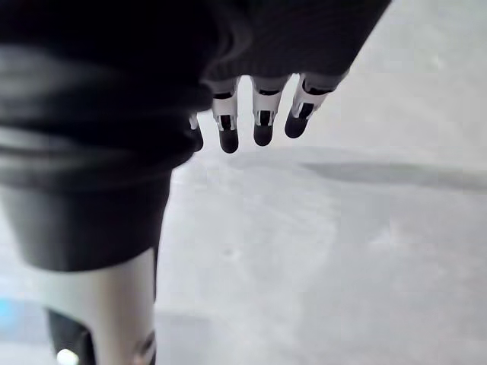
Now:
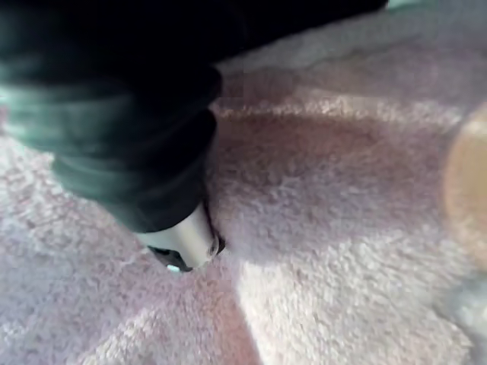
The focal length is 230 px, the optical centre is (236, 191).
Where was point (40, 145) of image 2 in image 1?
out of view
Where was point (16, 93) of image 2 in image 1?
out of view
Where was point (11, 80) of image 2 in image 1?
out of view
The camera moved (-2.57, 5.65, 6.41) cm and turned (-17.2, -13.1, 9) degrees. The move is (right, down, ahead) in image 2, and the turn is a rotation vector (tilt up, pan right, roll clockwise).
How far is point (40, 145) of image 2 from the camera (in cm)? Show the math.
Match in image 1: out of view, so can't triangulate
Depth ≈ 8.8 cm
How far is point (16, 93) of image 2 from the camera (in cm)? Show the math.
Match in image 1: out of view, so can't triangulate
Depth ≈ 9.2 cm
